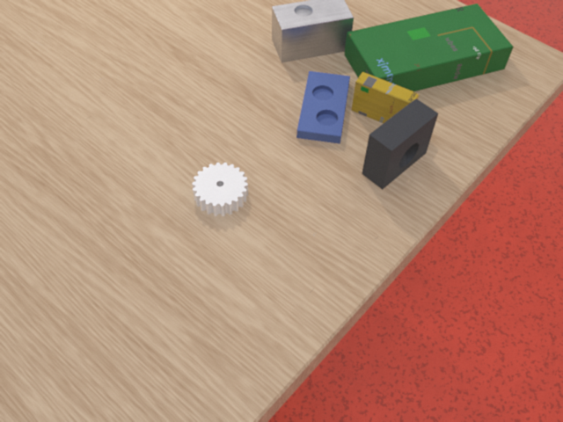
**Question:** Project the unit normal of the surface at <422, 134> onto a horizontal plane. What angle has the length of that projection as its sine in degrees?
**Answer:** 90

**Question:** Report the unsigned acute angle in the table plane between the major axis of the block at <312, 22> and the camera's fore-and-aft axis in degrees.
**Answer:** 73

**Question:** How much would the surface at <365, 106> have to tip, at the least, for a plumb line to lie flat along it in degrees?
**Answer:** 0

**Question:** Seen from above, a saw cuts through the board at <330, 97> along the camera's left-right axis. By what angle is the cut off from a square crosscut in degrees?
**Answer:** 8

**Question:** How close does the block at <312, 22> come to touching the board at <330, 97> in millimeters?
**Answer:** 29

